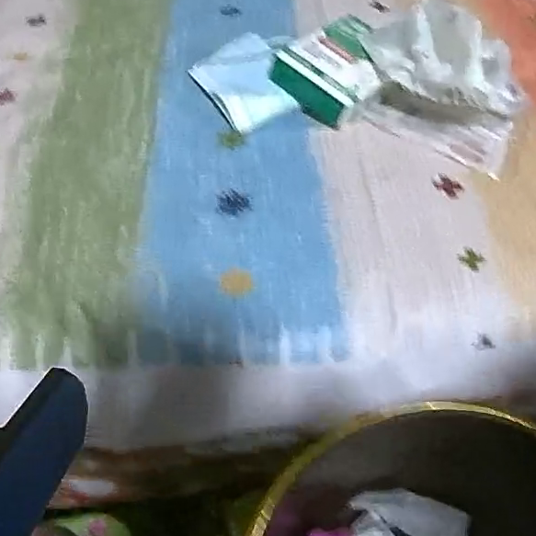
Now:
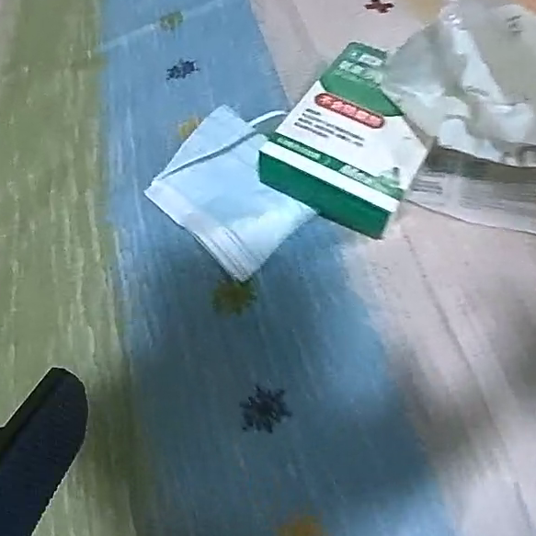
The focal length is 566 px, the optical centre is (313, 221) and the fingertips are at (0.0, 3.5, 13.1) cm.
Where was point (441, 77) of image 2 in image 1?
[402, 45]
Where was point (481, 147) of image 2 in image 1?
[414, 86]
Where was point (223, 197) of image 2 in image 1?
[241, 82]
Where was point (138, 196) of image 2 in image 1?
[182, 73]
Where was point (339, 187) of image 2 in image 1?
[318, 85]
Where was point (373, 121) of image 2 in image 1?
[351, 59]
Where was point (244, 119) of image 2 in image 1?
[266, 42]
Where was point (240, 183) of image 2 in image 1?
[254, 77]
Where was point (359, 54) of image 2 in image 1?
[353, 23]
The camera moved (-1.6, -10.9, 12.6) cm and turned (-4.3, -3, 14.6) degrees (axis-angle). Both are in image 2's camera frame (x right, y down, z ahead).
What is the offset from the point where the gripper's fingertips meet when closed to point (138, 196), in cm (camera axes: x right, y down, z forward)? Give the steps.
Match in image 1: (182, 73)
Lens distortion: small
Without the rotation = (182, 73) rotated by (4.3, 3, -14.6) degrees = (172, 64)
Shift in y = 64 - 196 = -132 px
Pixels from centre = 64 - 221 = -157 px
Depth = (focal length × move down - pixels from centre × move ahead) / shift = (566 × (-10.9) - (-157) × 12.6) / (-132) = (-6169.4 - (-1978.2)) / (-132) = -4191.2 / (-132) = 31.8 cm
Right of the camera ≈ -10.2 cm
Down from the camera ≈ -1.5 cm
Offset = (right, down, depth) - fingertips = (-10.2, -1.5, 31.8) - (0.0, 3.5, 13.1) = (-10.2, -5.0, 18.7) cm
Between the fingers? no
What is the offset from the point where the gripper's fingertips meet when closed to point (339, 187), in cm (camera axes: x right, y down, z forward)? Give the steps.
Match in image 1: (318, 85)
Lens distortion: small
Without the rotation = (318, 85) rotated by (4.3, 3, -14.6) degrees = (307, 39)
Shift in y = 39 - 187 = -148 px
Pixels from centre = 39 - 221 = -182 px
Depth = (focal length × move down - pixels from centre × move ahead) / shift = (566 × (-10.9) - (-182) × 12.6) / (-148) = (-6169.4 - (-2293.2)) / (-148) = -3876.2 / (-148) = 26.2 cm
Right of the camera = (x - centre x) × depth / focal length = (339 - 313) × 26.2 / 566 = 1.2 cm
Down from the camera = (y - centre y) × depth / focal length = (187 - 221) × 26.2 / 566 = -1.6 cm
Offset = (right, down, depth) - fingertips = (1.2, -1.6, 26.2) - (0.0, 3.5, 13.1) = (1.2, -5.1, 13.1) cm
Between the fingers? no
